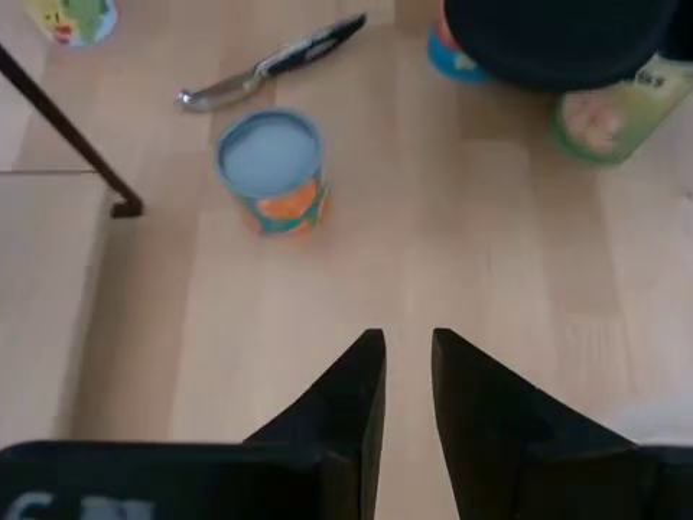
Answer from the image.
**Question:** distance camera the surface at (433, 451)
I need it in inches.
**Answer:** 10.6 inches.

**Question:** Can you tell if the surface at (569, 139) is more than 22 inches away from the camera?
**Answer:** No.

**Question:** When you look at this photo, can you tell me which of the two, the surface at (231, 289) or the surface at (468, 484), is positioned farther away from the camera that took it?
**Answer:** The surface at (231, 289).

**Question:** Tell me how far it is between the surface at (231, 289) and the surface at (433, 451). I need it in inches.
**Answer:** 6.3 inches.

**Question:** From the camera, how far is the surface at (3, 276), in inches?
**Answer:** 10.5 inches.

**Question:** What is the Euclidean distance between the surface at (426, 296) and the surface at (173, 309), in inches?
**Answer:** 6.4 inches.

**Question:** Where along the depth axis is the surface at (173, 309), counting from the camera, in inches?
**Answer:** 12.0 inches.

